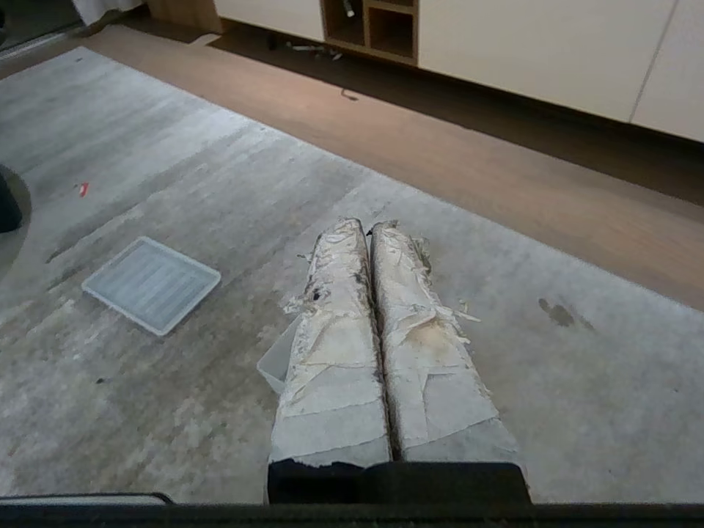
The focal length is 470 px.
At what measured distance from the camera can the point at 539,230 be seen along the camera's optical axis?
104.8 centimetres

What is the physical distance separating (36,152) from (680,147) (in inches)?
71.78

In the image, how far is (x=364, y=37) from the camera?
147.1 cm

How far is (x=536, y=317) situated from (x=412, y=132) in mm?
688

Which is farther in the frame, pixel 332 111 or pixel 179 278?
pixel 332 111

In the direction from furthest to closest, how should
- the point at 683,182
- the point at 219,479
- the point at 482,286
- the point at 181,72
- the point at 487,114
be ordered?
the point at 181,72 → the point at 487,114 → the point at 683,182 → the point at 482,286 → the point at 219,479

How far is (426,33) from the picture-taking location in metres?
1.302

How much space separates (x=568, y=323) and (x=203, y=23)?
1888 millimetres

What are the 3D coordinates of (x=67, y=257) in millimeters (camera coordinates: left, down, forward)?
(674, -15, 1080)

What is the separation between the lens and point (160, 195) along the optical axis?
1.226 metres

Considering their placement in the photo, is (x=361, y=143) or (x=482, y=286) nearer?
(x=482, y=286)

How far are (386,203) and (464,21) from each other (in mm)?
515

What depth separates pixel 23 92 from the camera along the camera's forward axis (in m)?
1.738

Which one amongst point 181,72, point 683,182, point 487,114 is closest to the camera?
point 683,182

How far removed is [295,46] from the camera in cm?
183.3

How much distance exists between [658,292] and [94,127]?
5.326 feet

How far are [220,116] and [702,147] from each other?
1.329 metres

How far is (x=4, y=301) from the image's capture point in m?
0.994

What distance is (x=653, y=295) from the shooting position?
908 millimetres

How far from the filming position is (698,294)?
0.908m

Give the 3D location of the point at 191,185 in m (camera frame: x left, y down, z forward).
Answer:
(0.433, -0.208, 1.244)

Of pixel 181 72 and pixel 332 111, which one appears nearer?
pixel 332 111

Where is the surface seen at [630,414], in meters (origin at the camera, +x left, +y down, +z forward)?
(-0.430, 0.234, 0.751)
